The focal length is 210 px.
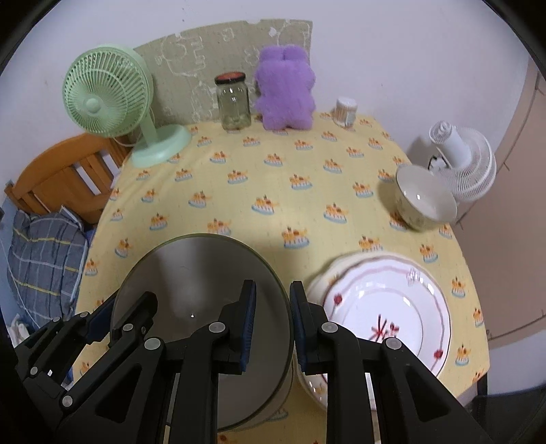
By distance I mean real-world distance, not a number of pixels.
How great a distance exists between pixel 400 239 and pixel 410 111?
53.3cm

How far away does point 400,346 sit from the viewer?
2.45 inches

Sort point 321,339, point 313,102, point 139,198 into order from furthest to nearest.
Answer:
point 313,102 → point 139,198 → point 321,339

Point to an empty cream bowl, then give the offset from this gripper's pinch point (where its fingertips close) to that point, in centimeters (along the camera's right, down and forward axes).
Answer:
(425, 201), offset (27.6, -9.5, 17.3)

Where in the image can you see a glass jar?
[234,102]

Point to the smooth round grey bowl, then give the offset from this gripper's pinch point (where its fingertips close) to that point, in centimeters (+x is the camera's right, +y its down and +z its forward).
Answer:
(205,294), offset (-5.3, 1.0, 2.5)

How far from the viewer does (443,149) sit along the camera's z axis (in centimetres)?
43.9

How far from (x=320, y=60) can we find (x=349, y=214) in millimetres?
419

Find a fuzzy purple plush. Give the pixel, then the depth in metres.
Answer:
(285,88), 0.381 metres

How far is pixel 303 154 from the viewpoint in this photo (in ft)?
1.334

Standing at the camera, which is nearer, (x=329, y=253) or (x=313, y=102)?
(x=329, y=253)

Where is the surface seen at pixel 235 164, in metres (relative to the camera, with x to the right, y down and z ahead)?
(-0.071, -0.137, 0.396)

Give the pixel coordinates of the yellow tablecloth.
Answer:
(273, 191)

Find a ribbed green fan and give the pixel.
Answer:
[109, 99]

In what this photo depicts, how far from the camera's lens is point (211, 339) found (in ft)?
0.232

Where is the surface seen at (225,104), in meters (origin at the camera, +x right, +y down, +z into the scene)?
(-0.104, -0.294, 0.404)

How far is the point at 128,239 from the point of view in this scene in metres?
0.308

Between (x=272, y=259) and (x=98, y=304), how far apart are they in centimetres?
30.0

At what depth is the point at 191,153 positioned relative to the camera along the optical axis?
1.393 feet

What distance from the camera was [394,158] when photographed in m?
0.406

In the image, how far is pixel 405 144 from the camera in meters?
0.624

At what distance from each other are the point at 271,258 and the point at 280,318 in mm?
182

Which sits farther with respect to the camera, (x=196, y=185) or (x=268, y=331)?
(x=196, y=185)
